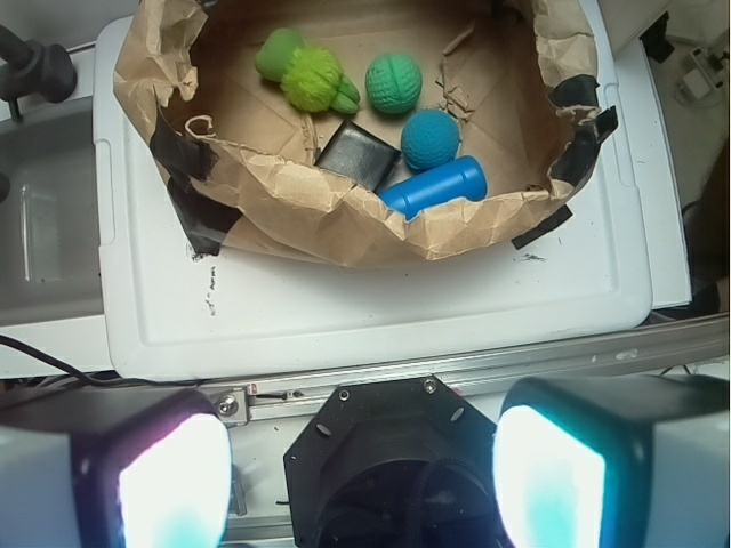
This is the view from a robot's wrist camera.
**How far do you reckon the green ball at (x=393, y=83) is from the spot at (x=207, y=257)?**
18.3 cm

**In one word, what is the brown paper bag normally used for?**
Carrying

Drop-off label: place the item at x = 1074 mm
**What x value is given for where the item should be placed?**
1074 mm

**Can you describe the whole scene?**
A brown paper bag with black tape on its sides sits open on a white plastic surface, with a few colourful toys and a black object inside. Two gripper fingers with brightly glowing faces reach in from the bottom of the view. A grey bin is on the left, and a metal rail runs below the white surface.

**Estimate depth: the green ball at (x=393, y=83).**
25.3 cm

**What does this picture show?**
It shows a torn-edged brown paper bag holding several small green, blue and black objects, seen from above a robot gripper.

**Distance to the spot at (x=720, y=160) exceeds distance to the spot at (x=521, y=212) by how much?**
10.6 cm

